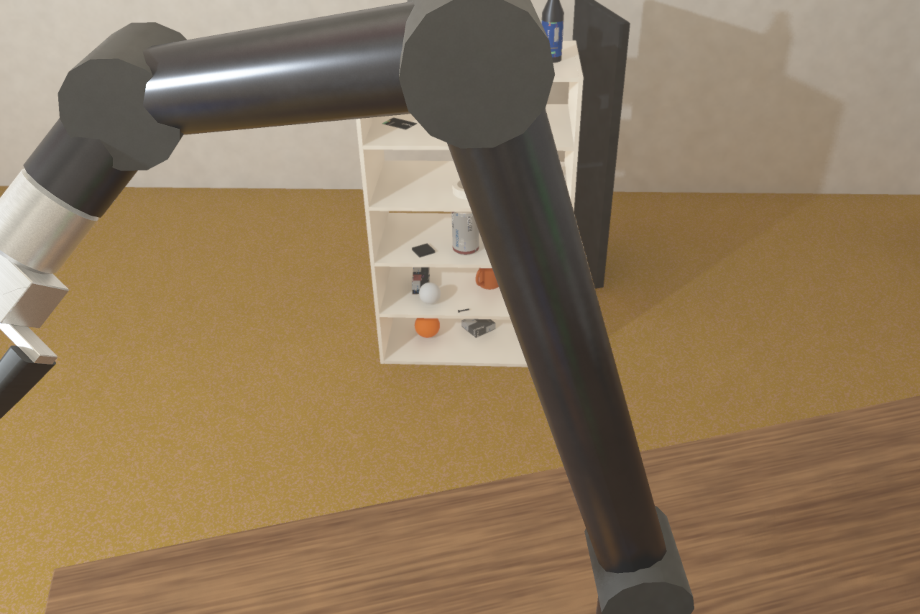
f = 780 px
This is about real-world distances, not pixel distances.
Work out how far the point at (783, 125) is from the point at (456, 315).
1.8m
camera distance: the point at (783, 125) less than the point at (261, 99)? Write 1 for yes and 0 for no.
0
Are the camera and the point at (676, 379) more than 5.4m apart? Write 1 for yes and 0 for no.
0
From this vantage point, how far off is the point at (538, 299)?
0.4m
